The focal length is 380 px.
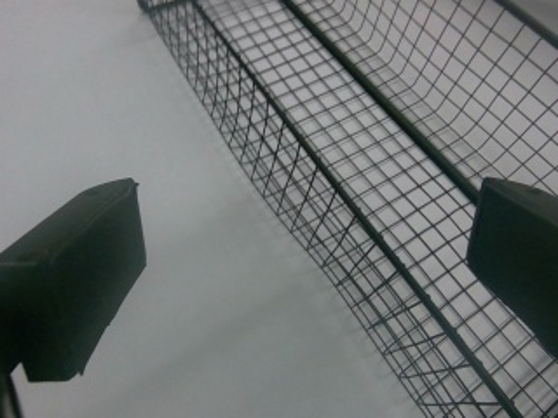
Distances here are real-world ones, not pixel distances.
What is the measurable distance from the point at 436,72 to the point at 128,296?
0.873ft

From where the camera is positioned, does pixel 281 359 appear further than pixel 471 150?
No

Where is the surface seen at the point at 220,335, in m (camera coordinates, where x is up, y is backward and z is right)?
(-0.064, -0.191, -0.030)

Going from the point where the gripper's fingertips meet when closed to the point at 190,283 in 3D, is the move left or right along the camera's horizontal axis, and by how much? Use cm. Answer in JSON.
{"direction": "left", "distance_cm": 5.7}

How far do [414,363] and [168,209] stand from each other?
0.508 feet

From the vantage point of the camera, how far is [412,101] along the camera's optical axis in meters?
0.27

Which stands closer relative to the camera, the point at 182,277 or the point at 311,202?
the point at 182,277

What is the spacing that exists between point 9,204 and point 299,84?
19.8cm

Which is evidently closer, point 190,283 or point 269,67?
point 190,283

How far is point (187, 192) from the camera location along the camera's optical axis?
226mm

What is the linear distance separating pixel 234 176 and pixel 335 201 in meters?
0.06

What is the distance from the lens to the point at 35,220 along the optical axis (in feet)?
0.69

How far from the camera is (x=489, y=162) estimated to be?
0.25 meters

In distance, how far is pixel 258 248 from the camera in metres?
0.21

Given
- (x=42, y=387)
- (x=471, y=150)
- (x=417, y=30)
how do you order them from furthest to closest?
(x=417, y=30), (x=471, y=150), (x=42, y=387)

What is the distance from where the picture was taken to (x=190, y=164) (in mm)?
235

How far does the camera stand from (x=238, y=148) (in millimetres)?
243

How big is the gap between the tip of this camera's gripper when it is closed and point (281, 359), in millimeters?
106

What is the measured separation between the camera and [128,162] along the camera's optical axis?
23.3 centimetres

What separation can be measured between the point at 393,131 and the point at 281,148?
0.08 metres

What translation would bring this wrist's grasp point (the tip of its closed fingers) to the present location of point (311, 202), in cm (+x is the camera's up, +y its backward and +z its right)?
(0.6, -11.6, 0.9)

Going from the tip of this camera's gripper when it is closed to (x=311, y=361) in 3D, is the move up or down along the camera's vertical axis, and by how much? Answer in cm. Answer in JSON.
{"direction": "down", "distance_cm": 7.4}

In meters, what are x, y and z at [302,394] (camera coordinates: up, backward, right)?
(-0.089, -0.181, 0.011)

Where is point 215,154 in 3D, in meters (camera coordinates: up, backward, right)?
(0.035, -0.240, -0.040)

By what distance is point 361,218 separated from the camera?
139mm

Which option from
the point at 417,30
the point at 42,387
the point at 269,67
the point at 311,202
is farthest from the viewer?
the point at 417,30

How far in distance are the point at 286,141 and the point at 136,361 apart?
6.06 inches
